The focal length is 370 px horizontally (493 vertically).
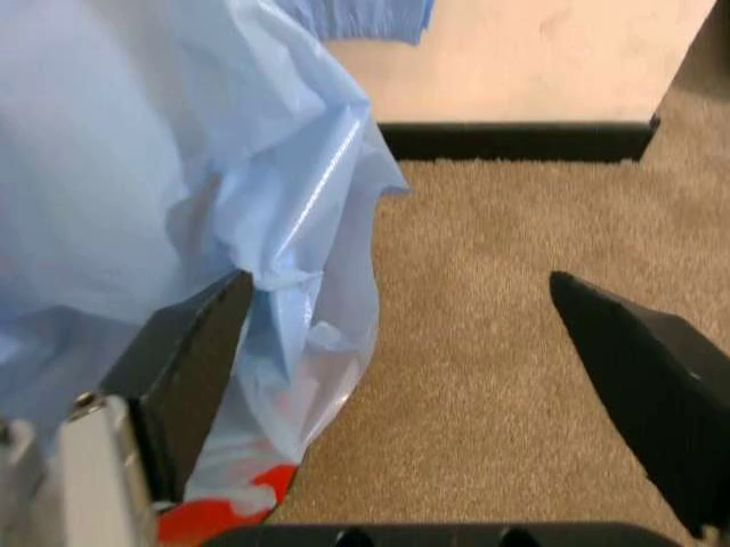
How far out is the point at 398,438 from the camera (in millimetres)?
378

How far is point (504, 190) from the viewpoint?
531 mm

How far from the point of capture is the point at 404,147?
543mm

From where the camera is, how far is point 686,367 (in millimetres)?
74

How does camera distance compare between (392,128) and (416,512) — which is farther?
(392,128)

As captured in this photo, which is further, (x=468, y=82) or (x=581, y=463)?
(x=468, y=82)

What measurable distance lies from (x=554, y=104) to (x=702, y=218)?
227 millimetres

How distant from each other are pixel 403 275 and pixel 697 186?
433mm

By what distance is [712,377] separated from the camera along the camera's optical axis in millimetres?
72

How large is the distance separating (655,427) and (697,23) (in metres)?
0.540

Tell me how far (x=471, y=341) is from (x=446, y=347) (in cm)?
3.0

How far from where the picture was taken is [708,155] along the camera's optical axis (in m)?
0.541

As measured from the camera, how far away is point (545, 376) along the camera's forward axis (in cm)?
40.7

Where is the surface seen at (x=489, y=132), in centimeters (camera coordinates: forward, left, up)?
(52.6, -18.1, 15.5)

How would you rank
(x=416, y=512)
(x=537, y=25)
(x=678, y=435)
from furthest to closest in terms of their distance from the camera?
1. (x=537, y=25)
2. (x=416, y=512)
3. (x=678, y=435)

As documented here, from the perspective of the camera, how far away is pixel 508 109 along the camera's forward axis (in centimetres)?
50.6

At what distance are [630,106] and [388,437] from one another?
46.6cm

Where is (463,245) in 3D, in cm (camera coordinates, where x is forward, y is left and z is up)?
(49.4, -13.4, 3.2)

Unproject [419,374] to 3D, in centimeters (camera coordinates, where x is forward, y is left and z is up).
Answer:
(41.3, -6.3, -8.1)

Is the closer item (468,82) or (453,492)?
(453,492)

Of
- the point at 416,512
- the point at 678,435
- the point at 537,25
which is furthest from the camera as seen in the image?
the point at 537,25

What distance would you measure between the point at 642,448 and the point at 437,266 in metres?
0.402

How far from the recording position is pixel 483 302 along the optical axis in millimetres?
455
